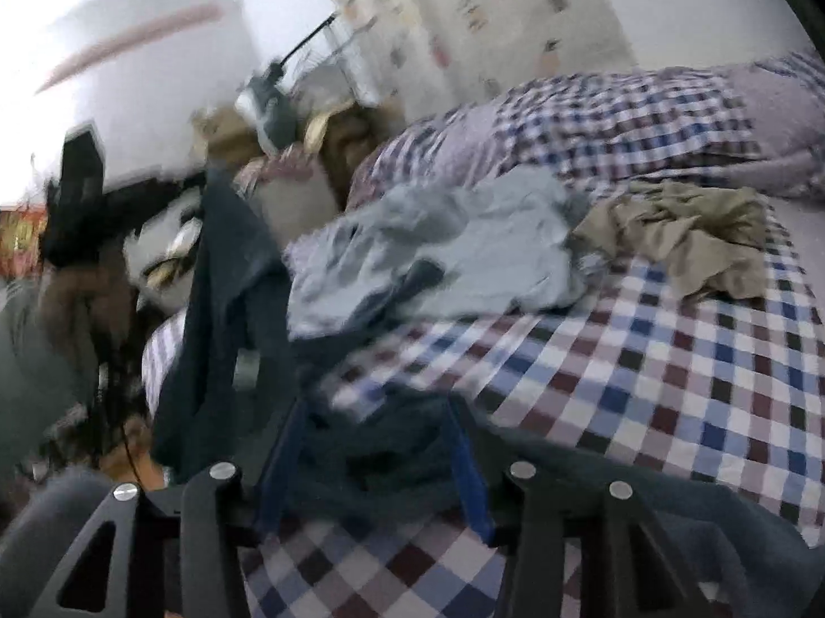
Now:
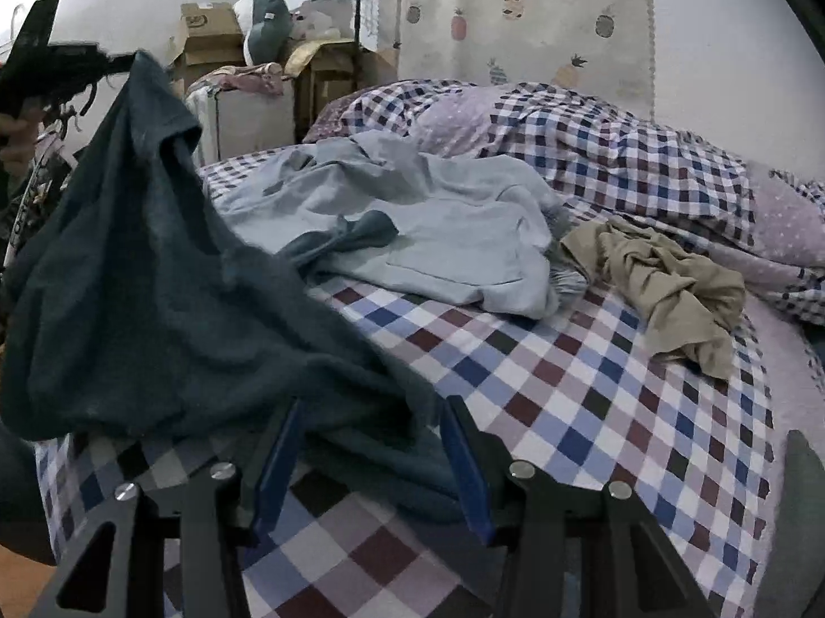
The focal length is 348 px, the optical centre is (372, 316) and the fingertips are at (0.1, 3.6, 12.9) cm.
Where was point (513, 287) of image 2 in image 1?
[541, 287]
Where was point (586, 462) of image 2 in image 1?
[626, 411]
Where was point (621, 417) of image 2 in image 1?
[656, 365]
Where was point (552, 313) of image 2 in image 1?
[580, 296]
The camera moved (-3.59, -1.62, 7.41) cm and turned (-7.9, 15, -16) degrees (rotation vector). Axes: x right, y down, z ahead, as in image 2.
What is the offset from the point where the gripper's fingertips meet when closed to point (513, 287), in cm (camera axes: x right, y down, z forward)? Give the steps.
In image 1: (541, 287)
Lens distortion: too large to triangulate
Estimated depth ~ 32.2 cm
Right of the camera ~ 14.0 cm
Down from the camera ~ -2.8 cm
From the fingertips = (right, down, depth) - fingertips = (14.0, -2.8, 32.2) - (0.1, 3.6, 12.9) = (13.9, -6.4, 19.3) cm
Is that point where the fingertips would close? no
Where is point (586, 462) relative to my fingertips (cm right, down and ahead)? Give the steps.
In image 1: (626, 411)
Lens distortion: noticeable, but triangulation still works here
With the camera's turn undone = (626, 411) rotated by (7.9, -15, 16) degrees = (479, 397)
Parallax in x = 479 - 586 = -107 px
Pixels from centre = 479 - 372 = 107 px
Depth = (focal length * move right - pixels from centre * move ahead) / parallax = (348 * (-3.59) - 107 * 7.41) / (-107) = (-1249.32 - 792.87) / (-107) = -2042.19 / (-107) = 19.1 cm
Right of the camera ~ 14.8 cm
Down from the camera ~ 10.1 cm
From the fingertips = (right, down, depth) - fingertips = (14.8, 10.1, 19.1) - (0.1, 3.6, 12.9) = (14.7, 6.5, 6.2) cm
Is that point where the fingertips would close? no
